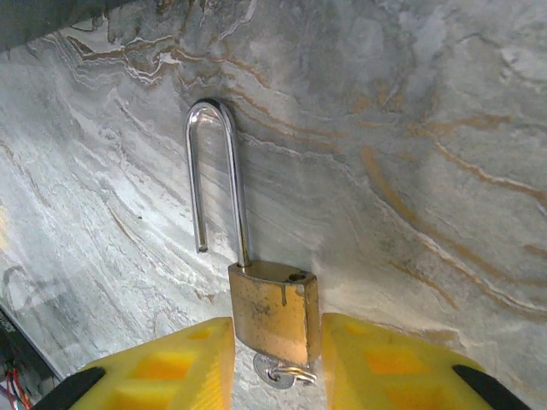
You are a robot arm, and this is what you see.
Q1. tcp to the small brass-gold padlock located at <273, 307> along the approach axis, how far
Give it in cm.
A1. 0.8

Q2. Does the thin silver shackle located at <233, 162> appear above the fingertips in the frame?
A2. yes

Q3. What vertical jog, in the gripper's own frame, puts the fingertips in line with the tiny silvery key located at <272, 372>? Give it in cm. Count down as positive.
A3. 3.3

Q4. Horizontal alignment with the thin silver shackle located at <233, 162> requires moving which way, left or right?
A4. left

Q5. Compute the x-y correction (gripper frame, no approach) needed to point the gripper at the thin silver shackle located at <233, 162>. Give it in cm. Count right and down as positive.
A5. [-1.4, -3.8]

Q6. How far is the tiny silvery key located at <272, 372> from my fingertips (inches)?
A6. 1.4

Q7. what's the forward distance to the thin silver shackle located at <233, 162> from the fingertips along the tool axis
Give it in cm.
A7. 3.4

